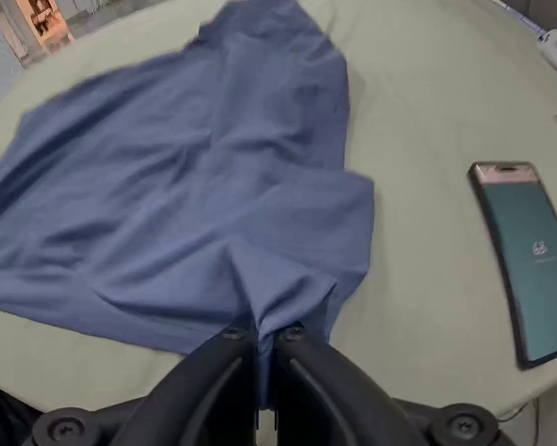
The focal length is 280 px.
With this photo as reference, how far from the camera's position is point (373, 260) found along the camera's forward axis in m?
0.180

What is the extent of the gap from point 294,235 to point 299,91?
16.2 cm

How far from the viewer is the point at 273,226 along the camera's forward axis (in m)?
0.173

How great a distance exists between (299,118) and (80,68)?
0.661m

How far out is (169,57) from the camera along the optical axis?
361mm

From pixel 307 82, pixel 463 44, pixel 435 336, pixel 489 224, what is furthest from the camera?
pixel 463 44

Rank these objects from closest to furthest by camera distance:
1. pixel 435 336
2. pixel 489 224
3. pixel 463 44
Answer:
pixel 435 336
pixel 489 224
pixel 463 44

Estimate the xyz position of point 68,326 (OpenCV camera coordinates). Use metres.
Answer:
(-0.161, 0.084, 0.166)

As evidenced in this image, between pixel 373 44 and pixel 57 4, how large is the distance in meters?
8.119

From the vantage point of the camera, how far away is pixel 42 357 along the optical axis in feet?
0.529

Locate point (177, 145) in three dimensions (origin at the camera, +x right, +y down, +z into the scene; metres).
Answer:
(-0.099, -0.075, 0.253)

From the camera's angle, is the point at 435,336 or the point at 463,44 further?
the point at 463,44

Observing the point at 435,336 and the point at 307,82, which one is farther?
the point at 307,82

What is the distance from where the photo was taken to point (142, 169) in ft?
0.791

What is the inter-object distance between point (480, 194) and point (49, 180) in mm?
458

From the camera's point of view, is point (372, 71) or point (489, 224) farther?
point (372, 71)

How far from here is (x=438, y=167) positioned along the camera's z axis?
21.2cm

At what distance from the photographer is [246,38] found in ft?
1.047

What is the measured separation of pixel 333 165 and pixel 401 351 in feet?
0.490

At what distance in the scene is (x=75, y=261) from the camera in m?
0.180

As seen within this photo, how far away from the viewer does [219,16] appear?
35.7cm

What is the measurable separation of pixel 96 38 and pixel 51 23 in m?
7.686

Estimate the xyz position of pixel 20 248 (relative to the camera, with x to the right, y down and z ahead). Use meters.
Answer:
(-0.243, 0.031, 0.187)
